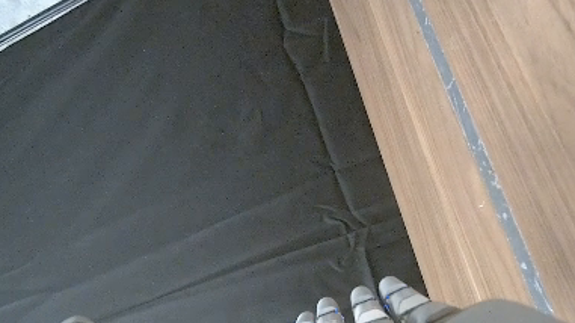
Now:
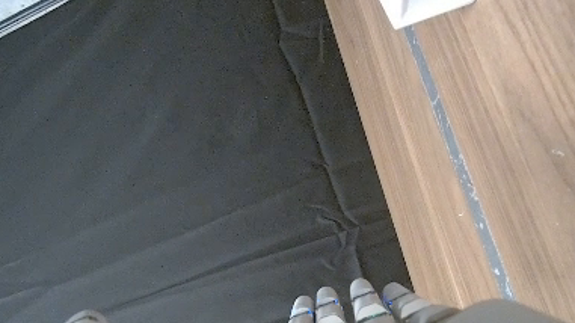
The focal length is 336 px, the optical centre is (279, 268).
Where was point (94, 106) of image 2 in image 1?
[97, 111]
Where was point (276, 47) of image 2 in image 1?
[280, 46]
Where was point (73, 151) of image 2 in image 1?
[76, 156]
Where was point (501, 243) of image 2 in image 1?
[529, 234]
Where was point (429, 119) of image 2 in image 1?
[443, 106]
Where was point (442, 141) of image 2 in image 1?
[458, 127]
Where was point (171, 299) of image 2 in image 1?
[174, 305]
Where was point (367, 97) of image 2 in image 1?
[374, 91]
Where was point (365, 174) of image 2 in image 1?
[374, 172]
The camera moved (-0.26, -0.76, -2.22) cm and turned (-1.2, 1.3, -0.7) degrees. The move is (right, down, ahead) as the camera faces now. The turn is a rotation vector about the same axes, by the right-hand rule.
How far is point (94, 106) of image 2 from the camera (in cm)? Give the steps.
Same point in image 1: (97, 111)
Lens distortion: small, but non-square pixels can throw off triangulation
Depth ≈ 73.5 cm
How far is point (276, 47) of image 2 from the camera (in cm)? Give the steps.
Same point in image 1: (280, 46)
Lens distortion: small, but non-square pixels can throw off triangulation
Depth ≈ 67.6 cm
